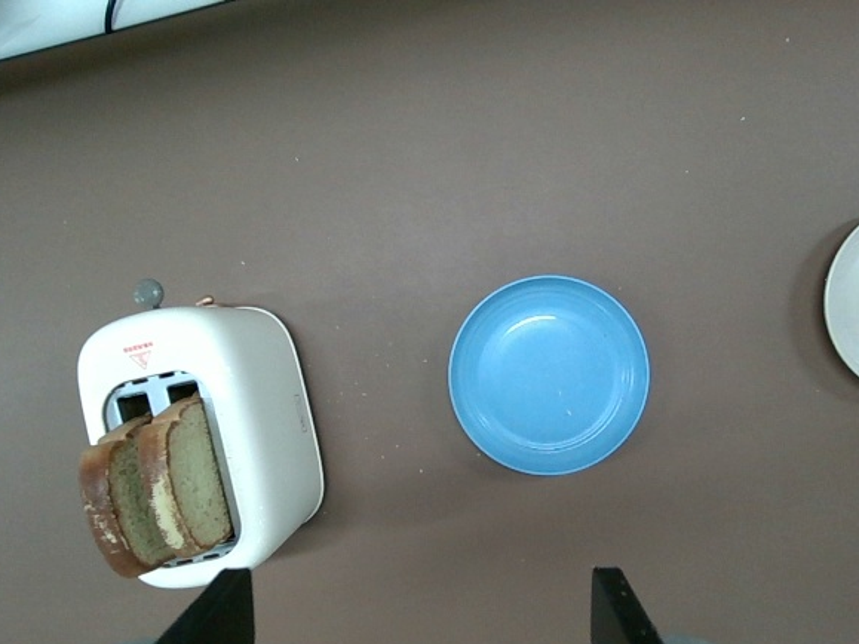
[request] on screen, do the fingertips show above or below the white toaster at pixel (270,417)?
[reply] below
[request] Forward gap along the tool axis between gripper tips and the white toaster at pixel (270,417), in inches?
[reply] 12.8
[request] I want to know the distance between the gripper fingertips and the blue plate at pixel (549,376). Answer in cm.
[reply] 43.8
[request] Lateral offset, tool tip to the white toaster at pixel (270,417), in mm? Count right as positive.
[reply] -152
